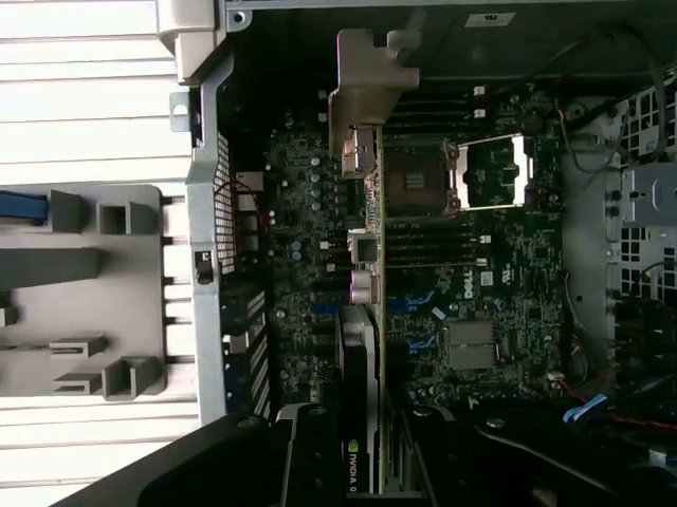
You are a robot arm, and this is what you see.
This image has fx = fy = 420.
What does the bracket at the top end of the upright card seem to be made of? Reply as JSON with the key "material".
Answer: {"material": "metal"}
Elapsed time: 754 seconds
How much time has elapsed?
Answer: 754 seconds
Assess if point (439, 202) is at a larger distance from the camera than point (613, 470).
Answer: yes
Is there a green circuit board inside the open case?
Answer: Yes, there is a green circuit board inside the case.
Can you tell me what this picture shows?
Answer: A robot's gripper is holding an expansion card above the motherboard of an open computer, with a grey tray off to the left.
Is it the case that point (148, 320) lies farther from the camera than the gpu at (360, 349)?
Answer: yes
